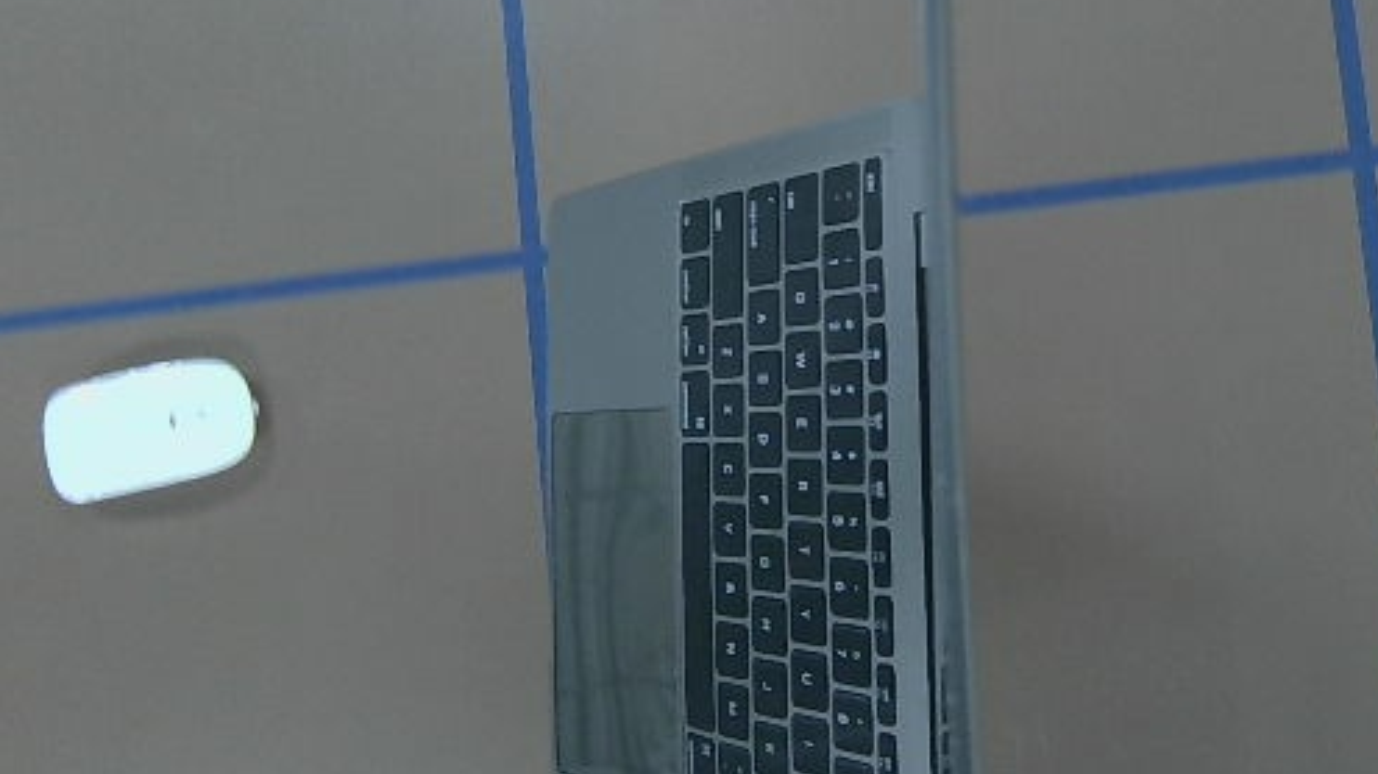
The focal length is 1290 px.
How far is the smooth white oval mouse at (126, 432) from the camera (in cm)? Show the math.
Real size ≈ 10.8 cm
Edge pixels: (46, 449), (256, 405)
Apparent size = √((256 − 46)² + (449 − 405)²) = 215 px
Depth = focal length × real size / apparent size = 1290 × 10.8 / 215 = 64.8 cm
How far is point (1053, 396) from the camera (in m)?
0.593
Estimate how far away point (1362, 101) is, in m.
0.578
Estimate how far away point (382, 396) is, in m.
0.635
